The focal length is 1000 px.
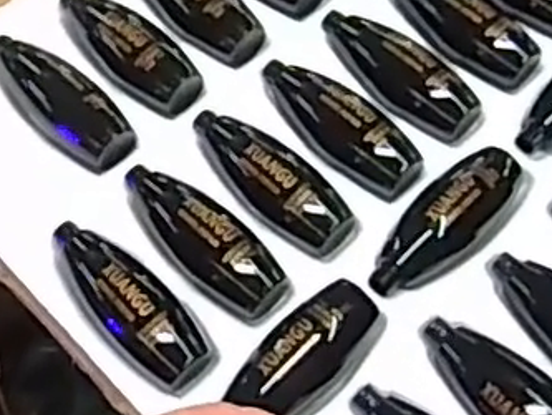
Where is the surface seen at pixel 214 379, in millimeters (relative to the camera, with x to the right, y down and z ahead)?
(-30, 83, 485)

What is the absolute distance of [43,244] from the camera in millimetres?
513

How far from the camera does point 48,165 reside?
53.3 centimetres

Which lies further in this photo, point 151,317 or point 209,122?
point 209,122

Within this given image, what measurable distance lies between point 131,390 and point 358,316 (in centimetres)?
11.6

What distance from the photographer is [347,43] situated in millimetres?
587

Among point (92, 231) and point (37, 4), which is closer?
point (92, 231)

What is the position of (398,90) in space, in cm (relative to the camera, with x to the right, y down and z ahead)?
(7.2, -6.9, 59.6)

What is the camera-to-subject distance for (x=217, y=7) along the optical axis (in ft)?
1.85

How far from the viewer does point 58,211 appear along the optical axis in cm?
52.2

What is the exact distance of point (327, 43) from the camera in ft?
1.92

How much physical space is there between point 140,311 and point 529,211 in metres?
0.21

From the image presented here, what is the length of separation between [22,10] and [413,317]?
28.5 centimetres

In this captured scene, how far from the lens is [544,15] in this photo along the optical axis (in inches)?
24.43

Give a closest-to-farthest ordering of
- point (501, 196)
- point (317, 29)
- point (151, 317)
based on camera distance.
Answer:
point (151, 317) < point (501, 196) < point (317, 29)

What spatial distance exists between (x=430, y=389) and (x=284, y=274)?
90 millimetres

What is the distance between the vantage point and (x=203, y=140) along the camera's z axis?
54.7 centimetres

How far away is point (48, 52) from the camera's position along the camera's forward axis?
1.863ft

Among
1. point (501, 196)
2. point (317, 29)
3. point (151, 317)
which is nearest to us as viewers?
point (151, 317)

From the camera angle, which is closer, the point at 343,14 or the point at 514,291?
the point at 514,291

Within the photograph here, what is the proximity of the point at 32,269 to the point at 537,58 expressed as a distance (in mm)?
305

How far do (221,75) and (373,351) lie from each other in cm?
17.9

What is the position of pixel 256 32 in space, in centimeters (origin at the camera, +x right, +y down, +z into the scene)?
(-1.1, -9.9, 56.5)
